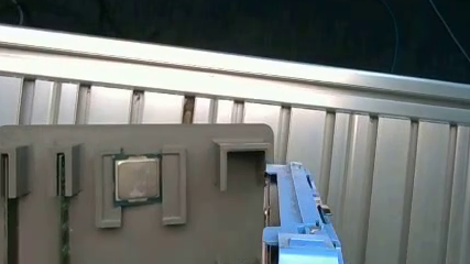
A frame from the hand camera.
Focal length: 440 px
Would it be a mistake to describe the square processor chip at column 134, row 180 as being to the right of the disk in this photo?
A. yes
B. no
A
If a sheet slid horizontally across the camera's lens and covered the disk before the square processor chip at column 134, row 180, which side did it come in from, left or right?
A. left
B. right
B
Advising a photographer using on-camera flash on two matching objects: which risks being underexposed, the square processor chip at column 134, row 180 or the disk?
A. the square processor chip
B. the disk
A
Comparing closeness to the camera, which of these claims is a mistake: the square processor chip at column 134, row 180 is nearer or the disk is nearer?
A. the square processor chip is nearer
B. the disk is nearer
A
